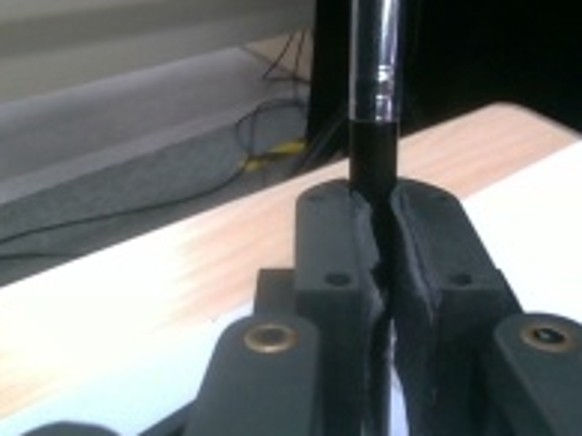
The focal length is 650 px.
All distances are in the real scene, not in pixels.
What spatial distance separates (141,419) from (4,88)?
125.0cm

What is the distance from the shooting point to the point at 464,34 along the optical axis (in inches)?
51.06

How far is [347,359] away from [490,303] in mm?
18

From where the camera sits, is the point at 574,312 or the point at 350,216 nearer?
the point at 350,216

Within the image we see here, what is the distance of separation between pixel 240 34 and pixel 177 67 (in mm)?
319

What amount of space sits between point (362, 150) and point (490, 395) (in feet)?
0.157

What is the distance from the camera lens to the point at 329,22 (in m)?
1.317

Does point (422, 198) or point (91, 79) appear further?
point (91, 79)

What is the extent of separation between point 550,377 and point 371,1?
6.3 cm

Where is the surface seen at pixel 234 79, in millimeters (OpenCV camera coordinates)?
(-176, -435, 2022)

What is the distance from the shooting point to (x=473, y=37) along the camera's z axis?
4.194ft

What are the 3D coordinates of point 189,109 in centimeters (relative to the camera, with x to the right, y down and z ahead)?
(-29.4, -31.8, 188.7)

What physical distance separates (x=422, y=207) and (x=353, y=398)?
3.3cm

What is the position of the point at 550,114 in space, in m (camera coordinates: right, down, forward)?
(0.483, -0.192, 1.181)

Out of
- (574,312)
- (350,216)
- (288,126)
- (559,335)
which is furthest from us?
(288,126)

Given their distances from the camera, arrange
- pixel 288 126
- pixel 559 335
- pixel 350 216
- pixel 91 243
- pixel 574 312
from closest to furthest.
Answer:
pixel 559 335 < pixel 350 216 < pixel 574 312 < pixel 91 243 < pixel 288 126

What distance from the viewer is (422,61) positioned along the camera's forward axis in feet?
4.708

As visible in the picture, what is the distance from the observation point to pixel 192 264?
388 millimetres

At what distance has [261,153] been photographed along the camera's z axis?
1.805 m

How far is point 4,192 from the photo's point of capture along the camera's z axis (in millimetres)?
1523

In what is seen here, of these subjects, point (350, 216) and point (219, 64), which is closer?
point (350, 216)

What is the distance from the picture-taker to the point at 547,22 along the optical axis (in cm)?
111.9

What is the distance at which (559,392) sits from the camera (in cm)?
6.3
